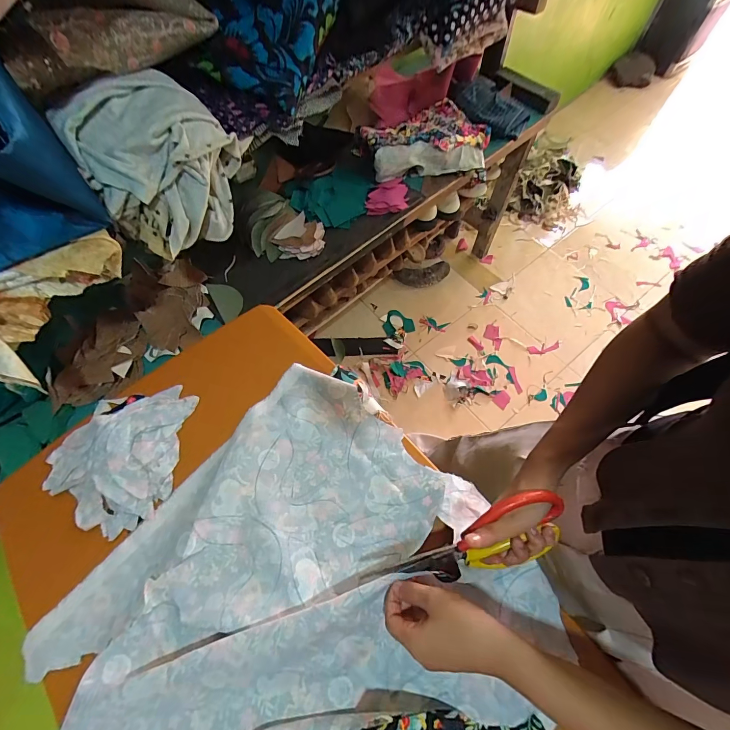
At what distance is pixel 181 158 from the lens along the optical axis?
437mm

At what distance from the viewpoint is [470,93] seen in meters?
0.891

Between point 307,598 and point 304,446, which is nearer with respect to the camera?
point 307,598

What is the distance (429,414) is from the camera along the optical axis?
1213mm

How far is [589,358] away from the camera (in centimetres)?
125.4

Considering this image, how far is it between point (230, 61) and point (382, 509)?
63.2cm

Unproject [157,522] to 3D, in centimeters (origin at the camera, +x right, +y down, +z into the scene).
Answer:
(-26.4, 20.1, 45.3)

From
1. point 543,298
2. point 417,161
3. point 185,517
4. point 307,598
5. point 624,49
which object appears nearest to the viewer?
point 307,598

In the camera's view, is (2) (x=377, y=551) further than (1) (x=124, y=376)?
No

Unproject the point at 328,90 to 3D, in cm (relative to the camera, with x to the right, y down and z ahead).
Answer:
(-5.7, -43.1, 55.6)

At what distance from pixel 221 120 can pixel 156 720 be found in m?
0.729

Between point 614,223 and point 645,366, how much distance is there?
1.459 m

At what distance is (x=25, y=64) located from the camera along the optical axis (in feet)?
1.251

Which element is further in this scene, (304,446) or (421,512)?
(304,446)

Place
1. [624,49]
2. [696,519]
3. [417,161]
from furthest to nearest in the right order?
[624,49], [417,161], [696,519]

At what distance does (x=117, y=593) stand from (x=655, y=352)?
64.9 centimetres

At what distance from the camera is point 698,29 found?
1598mm

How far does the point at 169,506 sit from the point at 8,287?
1.048 feet

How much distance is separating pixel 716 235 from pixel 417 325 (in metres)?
1.250

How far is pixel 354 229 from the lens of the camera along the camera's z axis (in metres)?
0.778

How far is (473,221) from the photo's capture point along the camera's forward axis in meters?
1.335

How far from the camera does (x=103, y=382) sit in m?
0.610

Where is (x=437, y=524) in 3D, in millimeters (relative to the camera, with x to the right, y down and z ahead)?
(89, 194, 432)
